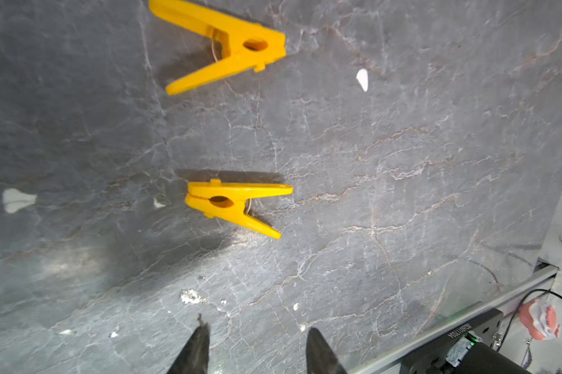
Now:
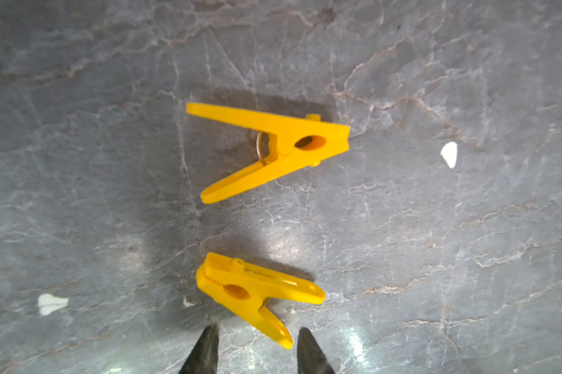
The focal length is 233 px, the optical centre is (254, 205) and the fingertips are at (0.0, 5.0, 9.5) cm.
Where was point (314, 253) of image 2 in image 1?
[267, 159]
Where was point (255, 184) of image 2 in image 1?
[213, 77]
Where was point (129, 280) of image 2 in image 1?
[100, 177]
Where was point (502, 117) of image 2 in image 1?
[396, 53]
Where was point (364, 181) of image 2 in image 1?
[302, 96]
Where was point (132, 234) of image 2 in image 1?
[101, 128]
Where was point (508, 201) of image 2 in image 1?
[407, 124]
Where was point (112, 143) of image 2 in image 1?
[78, 34]
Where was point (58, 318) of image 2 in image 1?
[25, 216]
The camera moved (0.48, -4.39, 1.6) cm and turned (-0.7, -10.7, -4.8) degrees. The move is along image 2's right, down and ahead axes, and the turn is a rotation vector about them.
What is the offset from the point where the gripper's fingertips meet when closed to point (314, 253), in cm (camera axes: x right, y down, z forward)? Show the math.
Match in image 1: (267, 159)
Lens distortion: small
Corrected for the turn = (267, 159) rotated by (0.7, 10.7, 4.8) degrees = (316, 158)
Disparity in y = 158 - 253 = -95 px
Pixels from centre = 158 - 205 = -47 px
Depth = (focal length × move down - pixels from centre × move ahead) / disparity = (233 × (-4.39) - (-47) × 1.6) / (-95) = (-1022.87 - (-75.2)) / (-95) = -947.67 / (-95) = 10.0 cm
Right of the camera ≈ 2.5 cm
Down from the camera ≈ 1.9 cm
Offset = (right, down, depth) - fingertips = (2.5, 1.9, 10.0) - (0.0, 5.0, 9.5) = (2.5, -3.1, 0.5) cm
Between the fingers? no
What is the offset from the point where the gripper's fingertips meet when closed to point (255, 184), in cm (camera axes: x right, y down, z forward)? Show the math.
Match in image 1: (213, 77)
Lens distortion: small
Corrected for the turn = (213, 77) rotated by (0.7, 10.7, 4.8) degrees = (268, 74)
Disparity in y = 74 - 184 = -110 px
Pixels from centre = 74 - 205 = -131 px
Depth = (focal length × move down - pixels from centre × move ahead) / disparity = (233 × (-4.39) - (-131) × 1.6) / (-110) = (-1022.87 - (-209.6)) / (-110) = -813.27 / (-110) = 7.4 cm
Right of the camera = (x - centre x) × depth / focal length = (255 - 254) × 7.4 / 233 = 0.0 cm
Down from the camera = (y - centre y) × depth / focal length = (184 - 205) × 7.4 / 233 = -0.7 cm
Offset = (right, down, depth) - fingertips = (0.0, -0.7, 7.4) - (0.0, 5.0, 9.5) = (0.0, -5.7, -2.1) cm
Between the fingers? no
